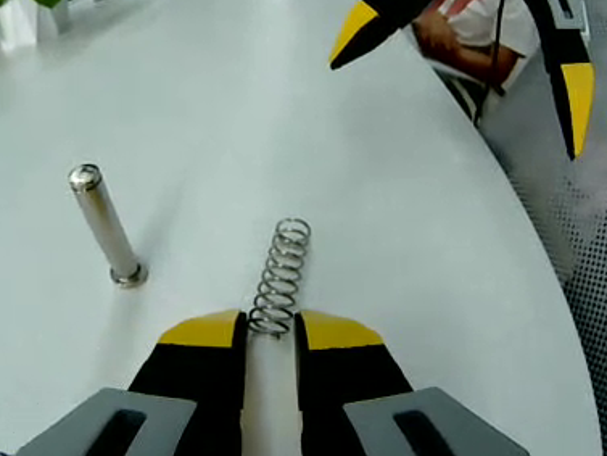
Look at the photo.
From this vantage point, how far off is the spot at <367, 274>?
A) 62 mm
B) 96 mm
C) 148 mm
C) 148 mm

Depth-wise, which is further back, the spot at <95, 115> or the spot at <132, 197>?
A) the spot at <132, 197>
B) the spot at <95, 115>
B) the spot at <95, 115>

What's the z-distance of the spot at <395, 131> from the camera?
A) 535 mm
B) 228 mm
C) 349 mm
D) 149 mm
B) 228 mm

